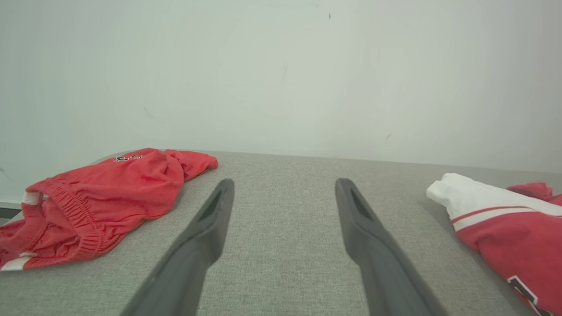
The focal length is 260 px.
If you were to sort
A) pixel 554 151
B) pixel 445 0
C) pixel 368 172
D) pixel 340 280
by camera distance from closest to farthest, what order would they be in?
pixel 340 280 → pixel 368 172 → pixel 445 0 → pixel 554 151

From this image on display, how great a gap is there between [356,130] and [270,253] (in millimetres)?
453

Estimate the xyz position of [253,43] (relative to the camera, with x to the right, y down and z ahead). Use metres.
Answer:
(-0.057, -0.241, 0.548)

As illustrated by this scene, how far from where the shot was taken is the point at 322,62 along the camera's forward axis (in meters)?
0.561

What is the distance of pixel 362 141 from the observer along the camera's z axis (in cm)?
62.6

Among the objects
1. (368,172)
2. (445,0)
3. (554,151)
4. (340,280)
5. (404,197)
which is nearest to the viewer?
(340,280)

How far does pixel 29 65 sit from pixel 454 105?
987mm

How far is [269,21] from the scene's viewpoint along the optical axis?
533mm

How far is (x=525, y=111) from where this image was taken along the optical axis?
0.593 metres

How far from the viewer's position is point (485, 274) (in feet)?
0.743

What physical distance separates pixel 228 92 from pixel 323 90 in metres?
0.215

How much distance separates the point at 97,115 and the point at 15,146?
0.879 feet

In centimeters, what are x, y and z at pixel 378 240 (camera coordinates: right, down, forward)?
(3.0, 2.5, 7.4)

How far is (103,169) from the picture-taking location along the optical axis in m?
0.290

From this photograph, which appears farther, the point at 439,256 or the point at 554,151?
the point at 554,151

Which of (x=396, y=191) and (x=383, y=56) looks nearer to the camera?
(x=396, y=191)

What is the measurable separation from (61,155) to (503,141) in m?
1.142

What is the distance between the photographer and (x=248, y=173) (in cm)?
38.1

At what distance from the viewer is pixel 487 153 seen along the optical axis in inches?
25.00

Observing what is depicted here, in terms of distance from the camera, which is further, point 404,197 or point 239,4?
point 239,4

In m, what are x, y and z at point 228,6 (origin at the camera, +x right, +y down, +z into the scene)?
(-0.105, -0.303, 0.524)

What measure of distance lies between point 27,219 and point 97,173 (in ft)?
0.251

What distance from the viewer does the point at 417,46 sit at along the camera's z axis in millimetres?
548
